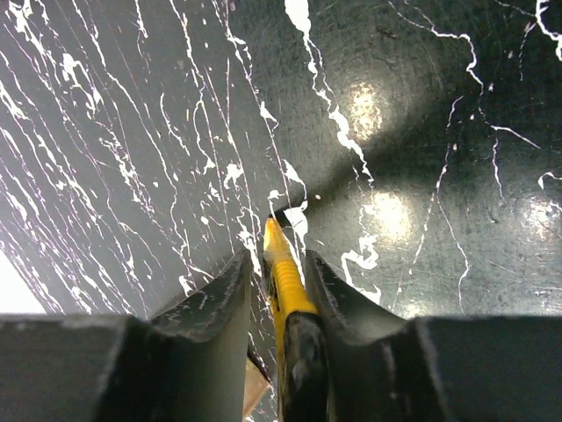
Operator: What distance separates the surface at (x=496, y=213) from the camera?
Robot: 0.139 m
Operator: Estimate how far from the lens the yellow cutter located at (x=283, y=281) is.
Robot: 0.130 m
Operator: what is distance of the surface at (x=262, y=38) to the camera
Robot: 0.157 m
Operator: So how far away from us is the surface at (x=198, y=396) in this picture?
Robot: 0.060 m
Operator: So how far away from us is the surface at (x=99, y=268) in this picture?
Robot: 0.405 m
